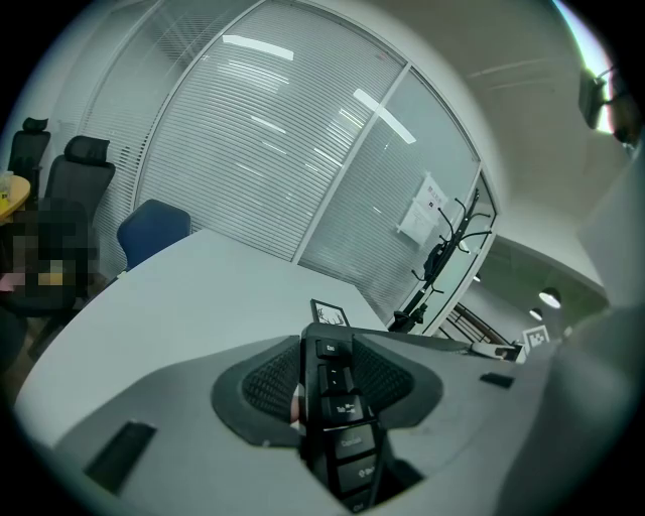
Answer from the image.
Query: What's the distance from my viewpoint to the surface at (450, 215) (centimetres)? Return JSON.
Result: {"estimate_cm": 101.0}
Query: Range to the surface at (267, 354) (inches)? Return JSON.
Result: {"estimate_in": 3.0}
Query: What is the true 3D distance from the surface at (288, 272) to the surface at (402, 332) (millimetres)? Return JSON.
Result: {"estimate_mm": 807}
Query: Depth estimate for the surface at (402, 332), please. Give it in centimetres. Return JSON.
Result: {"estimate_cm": 86.2}
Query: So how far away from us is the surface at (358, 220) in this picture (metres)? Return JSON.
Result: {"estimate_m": 0.877}
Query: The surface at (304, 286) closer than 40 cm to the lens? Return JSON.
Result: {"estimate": false}
